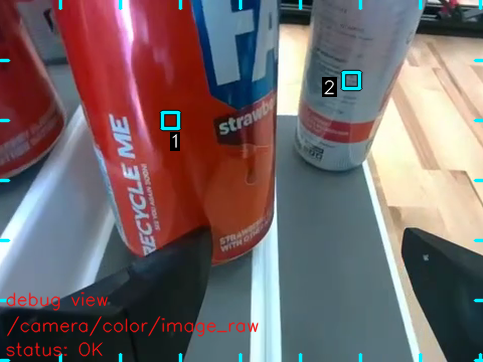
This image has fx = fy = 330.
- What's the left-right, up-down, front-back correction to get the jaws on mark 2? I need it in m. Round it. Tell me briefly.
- I'd say 0.03 metres right, 0.05 metres up and 0.09 metres forward.
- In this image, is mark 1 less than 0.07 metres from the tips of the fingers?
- yep
